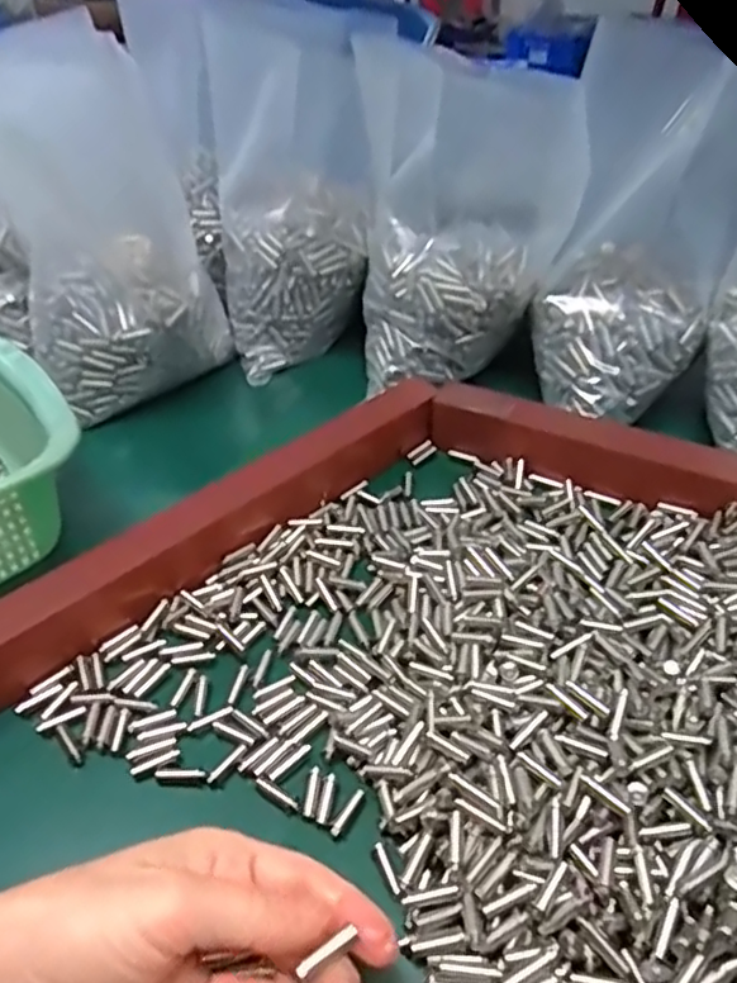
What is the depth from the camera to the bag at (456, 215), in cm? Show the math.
Edges: (443, 49), (458, 382)
Physical size across the line of sight ~ 21.7 cm
Size in pixels = sqrt((458 - 443)**2 + (382 - 49)**2) = 333 px
Focal length ~ 740 px
Depth = focal length * physical size / size in pixels = 740 * 21.7 / 333 = 48.2 cm
